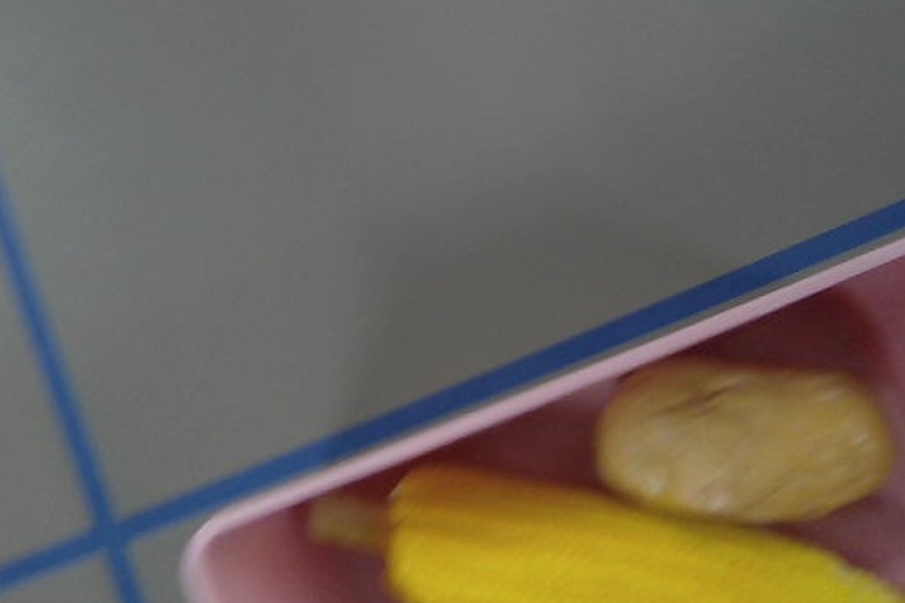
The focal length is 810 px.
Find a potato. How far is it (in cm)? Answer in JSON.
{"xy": [727, 440], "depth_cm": 26.8}
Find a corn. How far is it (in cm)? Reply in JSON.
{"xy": [481, 541], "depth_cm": 26.9}
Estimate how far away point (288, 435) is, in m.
0.320
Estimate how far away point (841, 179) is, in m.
0.314
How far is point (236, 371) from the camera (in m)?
0.326
